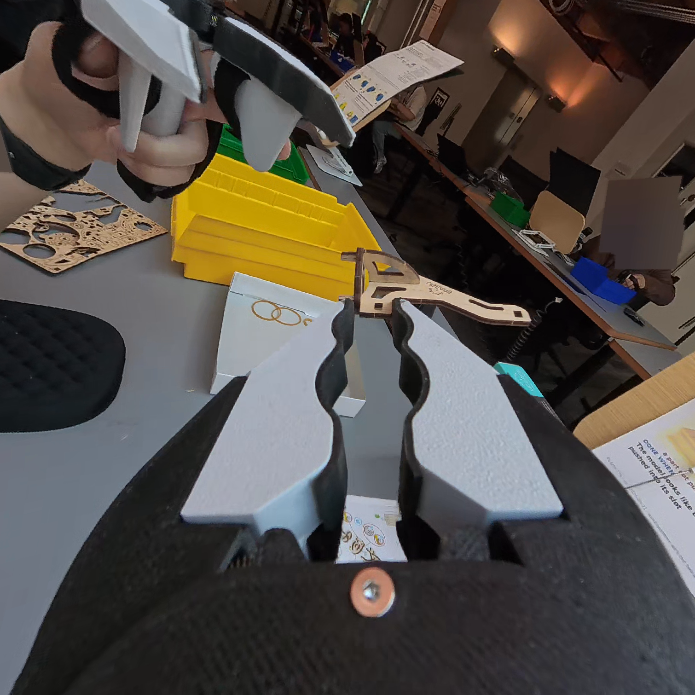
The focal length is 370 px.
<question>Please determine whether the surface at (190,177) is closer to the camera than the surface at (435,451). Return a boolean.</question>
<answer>False</answer>
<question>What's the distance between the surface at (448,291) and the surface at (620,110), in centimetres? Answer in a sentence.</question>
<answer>The direct distance between the surface at (448,291) and the surface at (620,110) works out to 650.9 centimeters.</answer>
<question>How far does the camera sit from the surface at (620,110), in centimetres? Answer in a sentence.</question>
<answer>The camera is separated from the surface at (620,110) by 454.2 centimeters.</answer>
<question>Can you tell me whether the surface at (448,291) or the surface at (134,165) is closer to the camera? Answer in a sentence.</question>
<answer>Looking at the surface at (448,291) and the surface at (134,165), the camera sits closer to the surface at (448,291).</answer>
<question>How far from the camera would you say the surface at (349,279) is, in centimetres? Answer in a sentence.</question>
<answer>The picture puts the surface at (349,279) at a depth of 57.6 centimeters.</answer>
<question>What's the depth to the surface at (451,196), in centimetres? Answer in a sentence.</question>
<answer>Judging by eye, the surface at (451,196) is 233.2 centimeters from the camera.</answer>
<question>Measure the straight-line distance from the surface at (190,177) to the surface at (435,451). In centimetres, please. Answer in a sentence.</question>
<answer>The actual distance between the surface at (190,177) and the surface at (435,451) is close to 24.3 centimeters.</answer>
